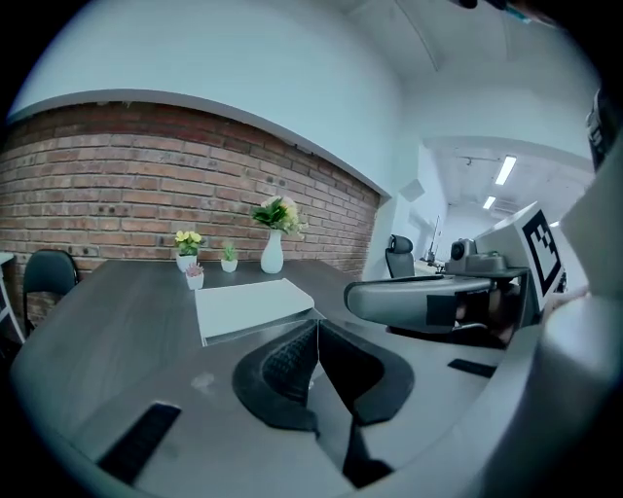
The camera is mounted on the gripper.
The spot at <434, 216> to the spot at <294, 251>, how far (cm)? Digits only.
367.7
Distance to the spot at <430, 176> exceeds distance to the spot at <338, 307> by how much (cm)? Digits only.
170.5
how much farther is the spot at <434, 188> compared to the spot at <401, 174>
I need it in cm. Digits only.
130.9
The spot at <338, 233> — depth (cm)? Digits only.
110.9
